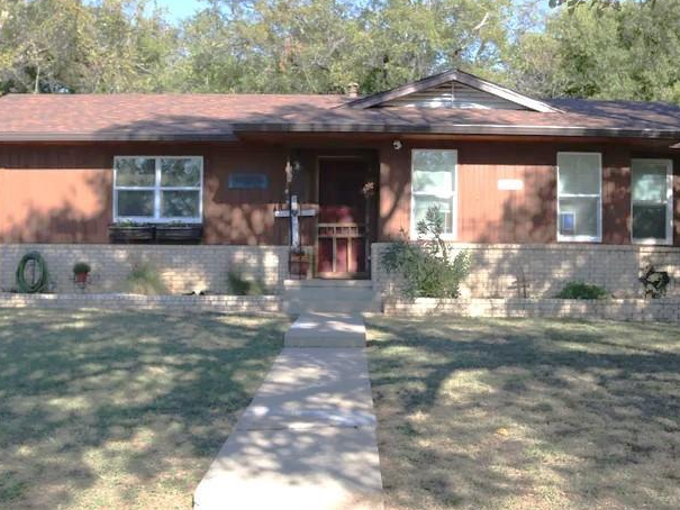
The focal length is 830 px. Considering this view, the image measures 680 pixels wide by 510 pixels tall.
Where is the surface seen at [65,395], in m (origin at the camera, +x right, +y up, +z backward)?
(-2.27, -1.17, -7.02)

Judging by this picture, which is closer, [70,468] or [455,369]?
[70,468]

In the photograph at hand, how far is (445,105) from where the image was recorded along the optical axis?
14.9 m

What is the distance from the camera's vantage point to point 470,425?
608 cm

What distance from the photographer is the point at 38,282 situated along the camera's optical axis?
14.7 metres

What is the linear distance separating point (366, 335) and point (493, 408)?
3.83 m

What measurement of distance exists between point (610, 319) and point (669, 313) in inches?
36.0

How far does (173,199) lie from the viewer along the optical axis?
15.5m

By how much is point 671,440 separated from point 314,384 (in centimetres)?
315

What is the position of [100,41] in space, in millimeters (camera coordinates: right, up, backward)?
(-7842, 7033, -27926)

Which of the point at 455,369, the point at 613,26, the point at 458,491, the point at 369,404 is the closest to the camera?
the point at 458,491

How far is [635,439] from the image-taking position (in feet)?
18.5

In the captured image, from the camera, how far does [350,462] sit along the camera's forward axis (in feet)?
16.9

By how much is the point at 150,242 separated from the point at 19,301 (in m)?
2.47

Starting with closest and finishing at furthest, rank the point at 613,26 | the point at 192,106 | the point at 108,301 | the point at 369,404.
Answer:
the point at 369,404 → the point at 108,301 → the point at 192,106 → the point at 613,26

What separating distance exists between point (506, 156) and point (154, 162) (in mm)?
6383

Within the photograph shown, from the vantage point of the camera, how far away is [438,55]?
29.0 metres

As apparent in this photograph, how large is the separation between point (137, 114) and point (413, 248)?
6.72 meters

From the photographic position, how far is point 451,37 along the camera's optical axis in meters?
29.5

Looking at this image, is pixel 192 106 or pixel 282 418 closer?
pixel 282 418

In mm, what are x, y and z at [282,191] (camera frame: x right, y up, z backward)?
(-1036, 1155, -15224)

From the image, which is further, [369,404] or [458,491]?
[369,404]

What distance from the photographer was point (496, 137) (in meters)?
13.7
